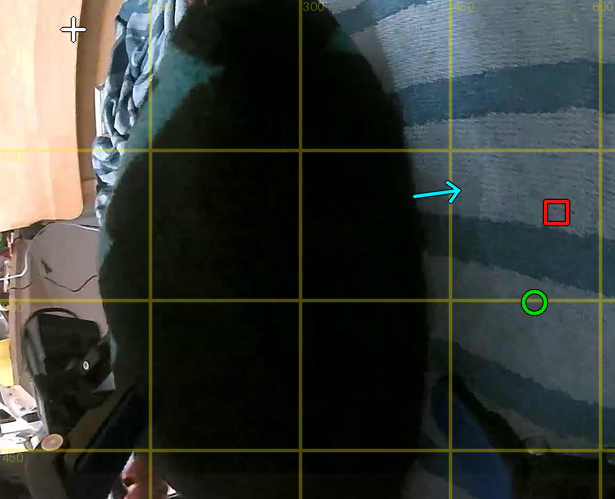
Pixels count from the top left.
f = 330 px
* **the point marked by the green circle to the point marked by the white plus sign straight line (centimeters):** 67
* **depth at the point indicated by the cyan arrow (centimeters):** 9
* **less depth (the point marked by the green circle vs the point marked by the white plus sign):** point marked by the green circle
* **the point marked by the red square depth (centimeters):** 7
